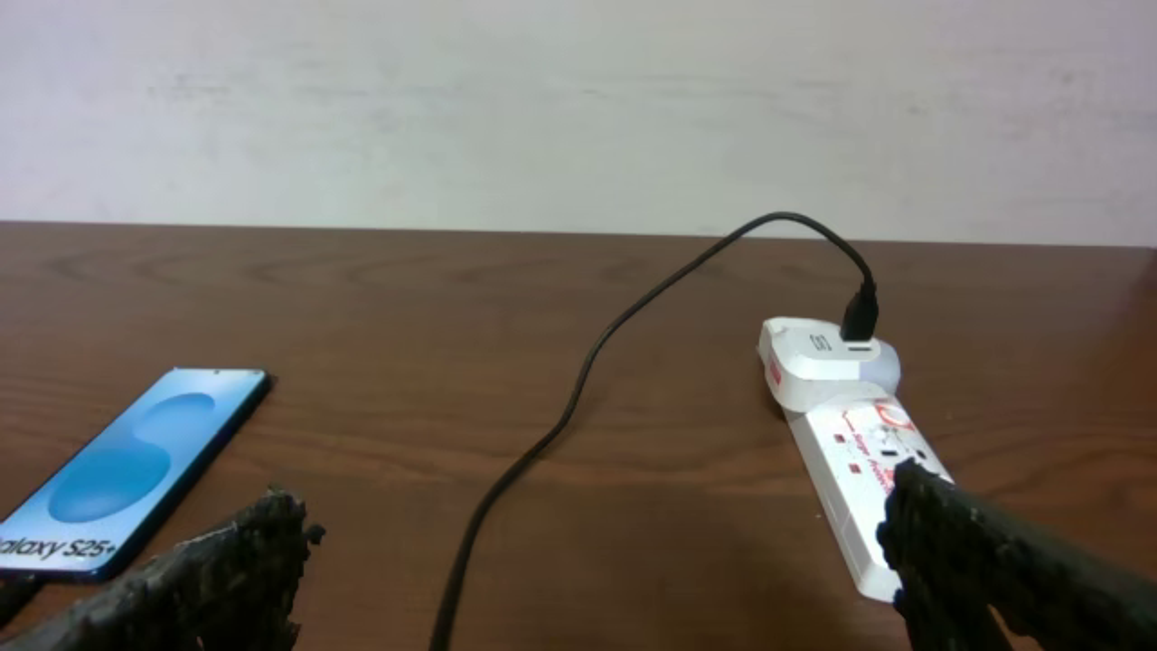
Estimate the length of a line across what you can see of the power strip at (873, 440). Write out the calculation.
True size: about 6.5 cm
Opposite edges: (809, 469), (912, 424)
Size in pixels = sqrt((912 - 809)^2 + (469 - 424)^2) = 112 px
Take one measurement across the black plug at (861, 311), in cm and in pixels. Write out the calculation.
True size: about 3.3 cm
Opposite edges: (854, 341), (869, 285)
Size in pixels = sqrt((869 - 854)^2 + (341 - 285)^2) = 58 px
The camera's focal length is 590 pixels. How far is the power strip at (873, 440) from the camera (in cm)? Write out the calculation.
Distance = focal length * true size / size in pixels = 590 * 6.5 / 112 = 34.2 cm
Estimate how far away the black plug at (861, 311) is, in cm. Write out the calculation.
Distance = focal length * true size / size in pixels = 590 * 3.3 / 58 = 33.6 cm
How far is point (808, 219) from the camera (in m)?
0.58
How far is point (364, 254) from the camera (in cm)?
57.1
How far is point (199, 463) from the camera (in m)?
0.32
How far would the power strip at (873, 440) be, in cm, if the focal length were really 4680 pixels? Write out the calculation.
Distance = focal length * true size / size in pixels = 4680 * 6.5 / 112 = 271.6 cm
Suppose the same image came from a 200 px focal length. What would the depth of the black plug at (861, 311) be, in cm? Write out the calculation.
Distance = focal length * true size / size in pixels = 200 * 3.3 / 58 = 11.4 cm
